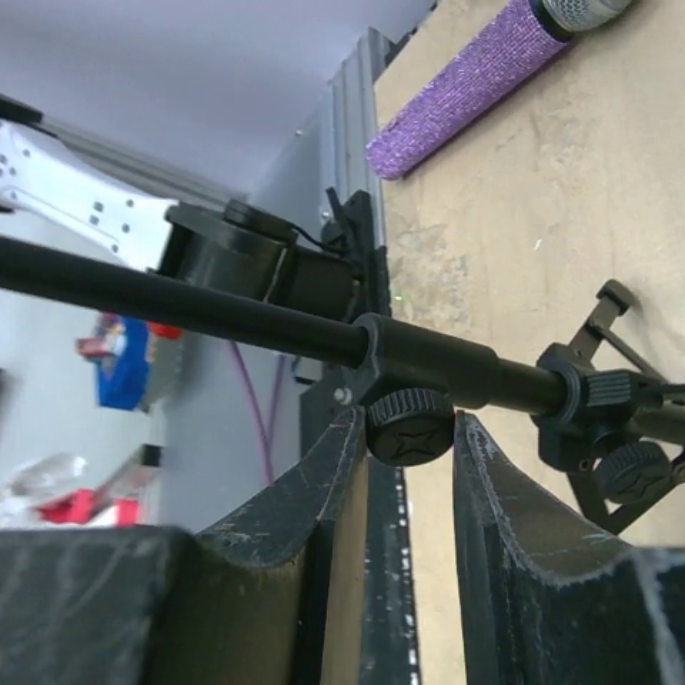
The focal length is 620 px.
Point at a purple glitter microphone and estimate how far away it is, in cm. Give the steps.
Position in the image: (533, 27)
Edges: (470, 43), (508, 94)
Span in the image = sqrt((508 - 470)^2 + (94 - 43)^2) = 64 px
Actual span ≈ 4.0 cm
Distance = focal length * actual span / span in the image = 620 * 4.0 / 64 = 38.8 cm
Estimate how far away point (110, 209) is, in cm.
43.5
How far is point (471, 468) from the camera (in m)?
0.112
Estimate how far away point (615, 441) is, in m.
0.186
